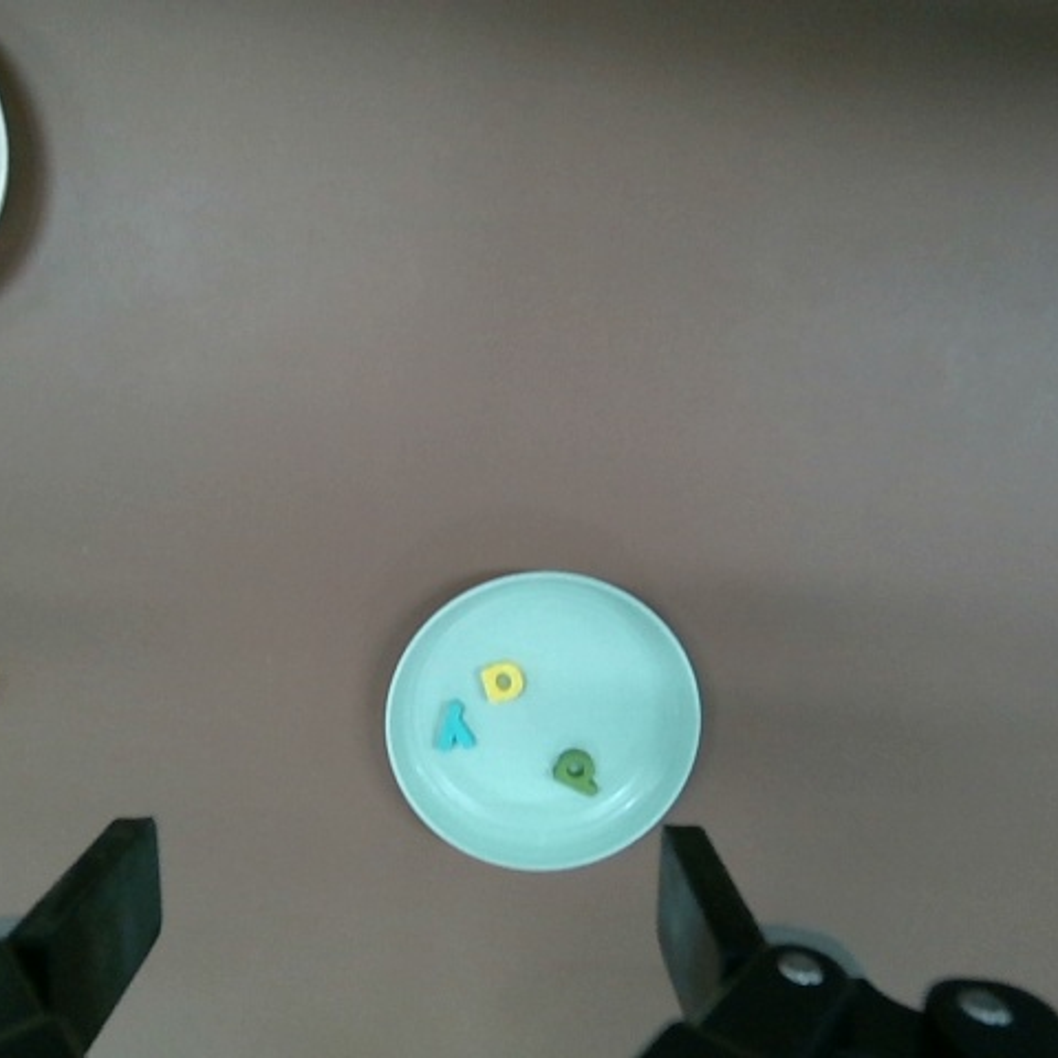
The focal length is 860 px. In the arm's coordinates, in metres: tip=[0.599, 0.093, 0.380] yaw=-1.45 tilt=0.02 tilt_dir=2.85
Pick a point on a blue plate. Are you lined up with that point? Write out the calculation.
Blue plate: at (552, 776)
Spot straight below the gripper: (455, 543)
Gap right in the picture ≈ 0.061 m
Gap up in the picture ≈ -0.158 m
Picture right, in the arm's axes = (cos(yaw), sin(yaw)) = (cos(-1.45), sin(-1.45)) = (0.121, -0.993)
Picture up, in the arm's axes = (-sin(yaw), cos(yaw)) = (0.993, 0.121)
Move = gap right * picture right + gap up * picture up = 0.061 * (0.121, -0.993) + (-0.158) * (0.993, 0.121) = (-0.150, -0.080) m
Target = tip + move = (0.599, 0.093) + (-0.150, -0.080) = (0.449, 0.013) m
Length of the move = sqrt((-0.150)^2 + (-0.080)^2) = 0.170 m
Lined up (within 0.02 m)? 0.170 >= 0.02, so no
